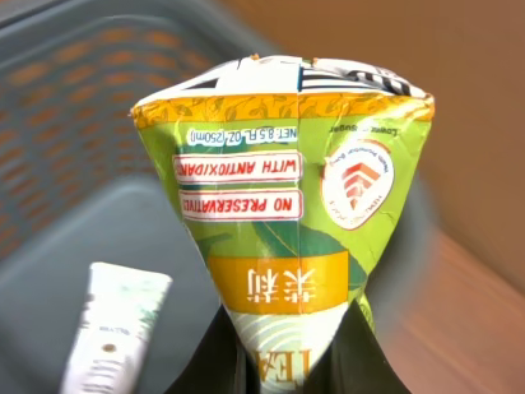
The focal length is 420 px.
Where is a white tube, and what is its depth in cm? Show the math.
Location: (128, 291)
Edge pixels: (80, 325), (147, 342)
Size in pixels = sqrt((147 - 80)**2 + (342 - 325)**2) = 69 px
Actual size ~ 6.2 cm
Depth = focal length * actual size / size in pixels = 420 * 6.2 / 69 = 37.7 cm
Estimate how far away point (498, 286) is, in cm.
59.2
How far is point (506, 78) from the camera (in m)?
0.453
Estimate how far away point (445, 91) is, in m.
0.508
